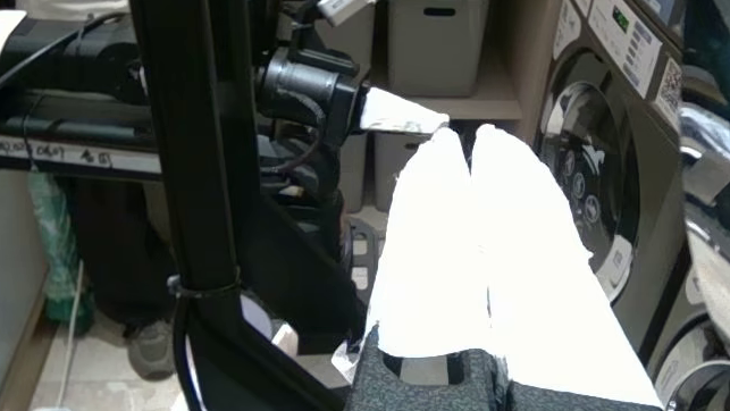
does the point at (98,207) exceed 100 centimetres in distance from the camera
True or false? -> true
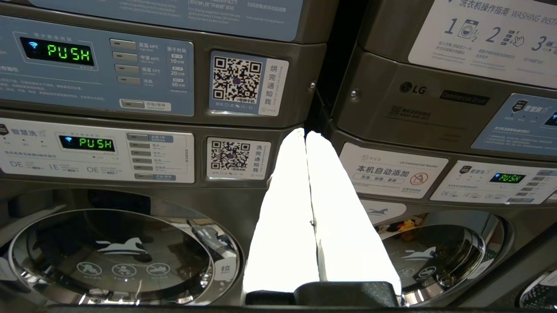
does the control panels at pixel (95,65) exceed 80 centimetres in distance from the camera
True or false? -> false
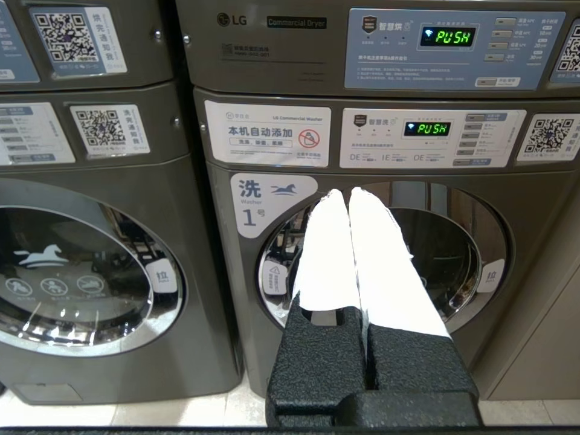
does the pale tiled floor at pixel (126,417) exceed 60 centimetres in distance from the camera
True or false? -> true
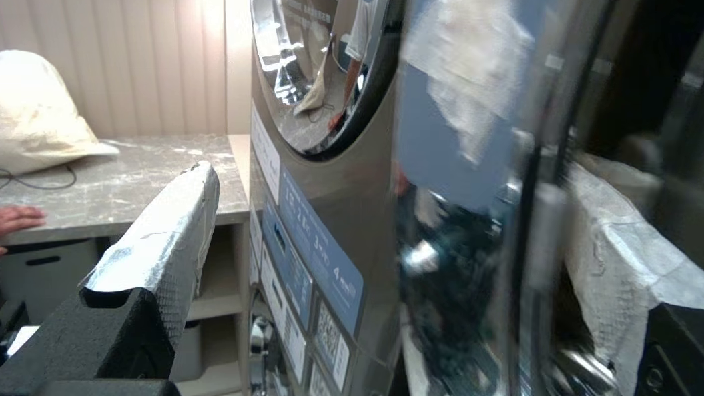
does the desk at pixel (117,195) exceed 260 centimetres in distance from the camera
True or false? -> false
